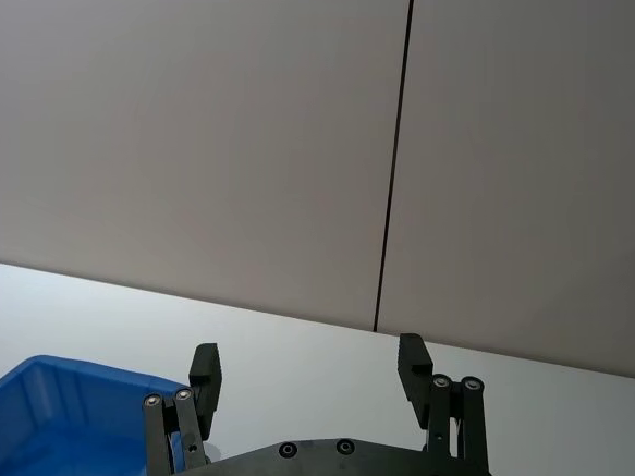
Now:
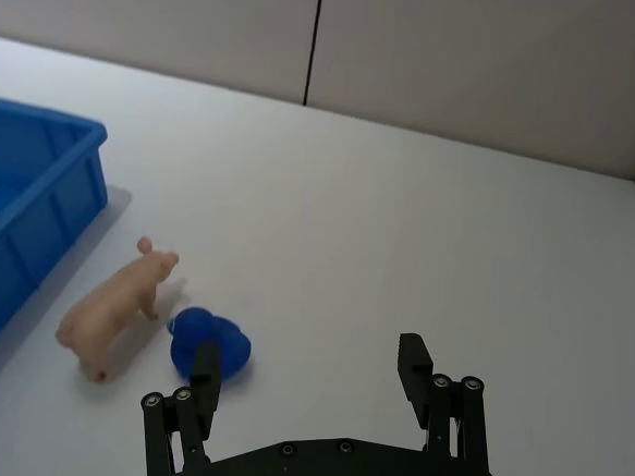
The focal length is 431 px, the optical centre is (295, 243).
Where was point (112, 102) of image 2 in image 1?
[198, 343]
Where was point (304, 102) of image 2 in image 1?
[374, 329]
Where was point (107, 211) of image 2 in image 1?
hidden
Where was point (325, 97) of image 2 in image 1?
[394, 320]
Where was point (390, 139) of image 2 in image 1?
[467, 363]
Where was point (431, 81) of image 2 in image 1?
[499, 304]
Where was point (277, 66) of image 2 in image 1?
[346, 297]
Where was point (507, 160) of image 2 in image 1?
[597, 378]
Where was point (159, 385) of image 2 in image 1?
out of view
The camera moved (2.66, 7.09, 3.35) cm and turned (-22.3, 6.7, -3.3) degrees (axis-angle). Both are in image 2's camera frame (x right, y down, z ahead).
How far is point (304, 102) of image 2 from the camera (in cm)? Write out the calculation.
Match in image 1: (374, 329)
Lens distortion: small
Corrected for the turn = (374, 329) rotated by (22.3, -6.7, 3.3) degrees = (322, 162)
Parallax in y = 162 − 102 = 60 px
Pixels from centre = 162 − 243 = -81 px
Depth = (focal length × move down − pixels from centre × move ahead) ÷ parallax = (431 × 7.09 − (-81) × 3.35) ÷ 60 = (3055.79 − (-271.35)) ÷ 60 = 3327.14 ÷ 60 = 55.5 cm
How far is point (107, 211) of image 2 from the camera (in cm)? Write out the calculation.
Match in image 1: hidden, so can't triangulate
Estimated depth ≈ 37.7 cm
